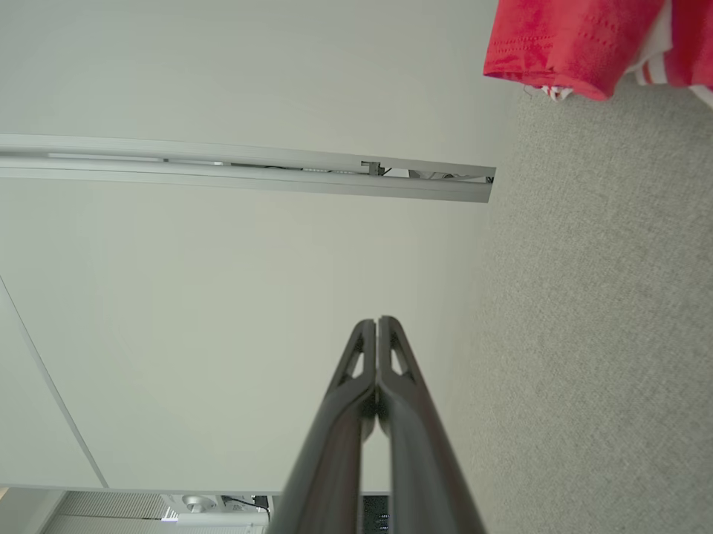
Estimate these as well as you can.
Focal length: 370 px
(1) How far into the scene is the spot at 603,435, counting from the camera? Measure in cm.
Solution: 17.9 centimeters
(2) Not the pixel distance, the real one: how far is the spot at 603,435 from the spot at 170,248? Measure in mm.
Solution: 725 millimeters
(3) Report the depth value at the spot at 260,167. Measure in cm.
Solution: 68.8 centimeters
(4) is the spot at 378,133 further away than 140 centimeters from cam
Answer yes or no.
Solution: no
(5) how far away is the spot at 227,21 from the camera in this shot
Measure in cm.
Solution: 59.3 centimeters
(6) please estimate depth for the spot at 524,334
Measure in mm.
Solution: 277 millimeters
